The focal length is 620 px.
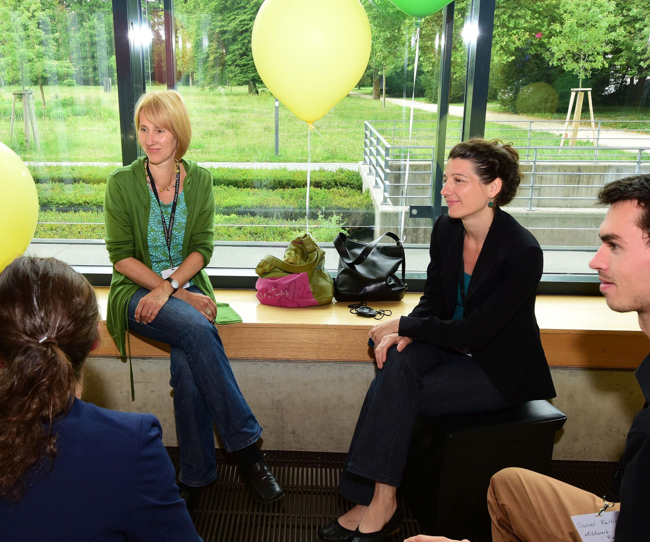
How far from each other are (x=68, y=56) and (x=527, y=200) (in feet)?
7.40

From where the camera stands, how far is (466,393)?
2071 millimetres

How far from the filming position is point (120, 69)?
275 cm

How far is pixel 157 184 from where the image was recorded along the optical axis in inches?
93.1

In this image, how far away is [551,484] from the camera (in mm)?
1523

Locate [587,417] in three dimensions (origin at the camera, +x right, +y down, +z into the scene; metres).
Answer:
(1.07, 0.60, 2.67)

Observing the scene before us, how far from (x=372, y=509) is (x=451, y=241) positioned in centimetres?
93

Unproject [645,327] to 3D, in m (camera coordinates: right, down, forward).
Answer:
(0.57, 0.10, 1.18)

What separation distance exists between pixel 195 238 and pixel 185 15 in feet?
3.60

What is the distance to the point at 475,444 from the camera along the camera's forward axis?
200cm

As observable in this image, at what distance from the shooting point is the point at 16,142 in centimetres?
287

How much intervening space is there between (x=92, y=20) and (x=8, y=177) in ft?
2.99

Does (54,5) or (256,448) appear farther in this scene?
(54,5)

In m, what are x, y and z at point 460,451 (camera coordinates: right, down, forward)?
(0.42, 0.56, 2.00)

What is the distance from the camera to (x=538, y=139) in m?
2.92

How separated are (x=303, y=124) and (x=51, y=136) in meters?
1.21

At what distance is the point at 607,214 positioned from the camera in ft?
3.94

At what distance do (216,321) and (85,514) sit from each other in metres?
1.61

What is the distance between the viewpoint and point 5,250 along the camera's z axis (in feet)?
7.63

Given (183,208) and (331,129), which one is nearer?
(183,208)
